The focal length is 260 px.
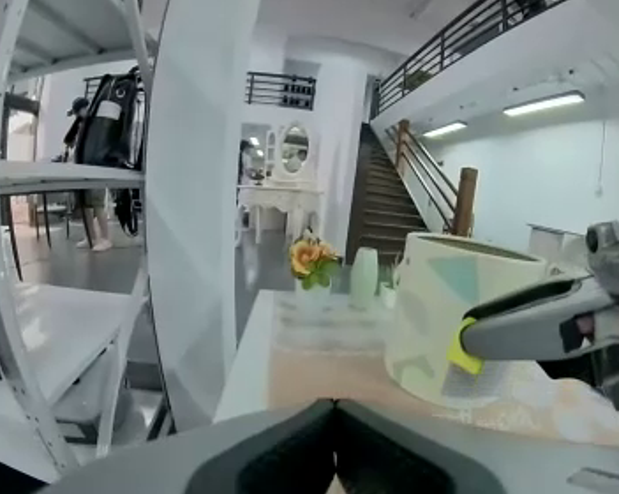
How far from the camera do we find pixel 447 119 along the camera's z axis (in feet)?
14.022

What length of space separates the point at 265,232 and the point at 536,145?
405.7cm

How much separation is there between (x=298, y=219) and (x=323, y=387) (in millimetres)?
2528

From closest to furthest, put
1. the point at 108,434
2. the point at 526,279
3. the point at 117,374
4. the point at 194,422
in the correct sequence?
the point at 526,279
the point at 108,434
the point at 117,374
the point at 194,422

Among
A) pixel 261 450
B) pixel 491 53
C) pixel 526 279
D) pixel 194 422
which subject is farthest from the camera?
pixel 491 53

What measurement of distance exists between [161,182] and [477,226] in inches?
173.63

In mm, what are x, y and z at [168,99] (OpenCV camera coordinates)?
(-369, -387, 619)

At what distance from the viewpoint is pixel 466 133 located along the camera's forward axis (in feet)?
13.372

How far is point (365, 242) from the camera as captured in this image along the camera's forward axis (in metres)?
3.232

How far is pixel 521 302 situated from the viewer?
0.600 feet

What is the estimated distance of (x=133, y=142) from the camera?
0.699 metres

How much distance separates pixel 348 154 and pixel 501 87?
7.742ft

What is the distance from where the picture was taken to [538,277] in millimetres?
226

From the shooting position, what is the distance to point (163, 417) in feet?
2.895

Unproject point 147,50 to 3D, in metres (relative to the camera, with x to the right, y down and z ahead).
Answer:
(-0.453, -0.550, 0.599)

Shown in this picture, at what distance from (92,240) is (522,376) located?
400.0 centimetres

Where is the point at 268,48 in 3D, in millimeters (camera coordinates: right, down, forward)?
(-946, -4389, 5214)

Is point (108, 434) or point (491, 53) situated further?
point (491, 53)

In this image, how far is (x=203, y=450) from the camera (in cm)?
6.3

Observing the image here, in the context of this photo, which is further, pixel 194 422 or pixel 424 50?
pixel 424 50

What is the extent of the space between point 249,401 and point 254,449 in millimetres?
231

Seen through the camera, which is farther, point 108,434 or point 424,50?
point 424,50

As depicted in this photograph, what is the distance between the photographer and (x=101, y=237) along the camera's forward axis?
2.931 metres
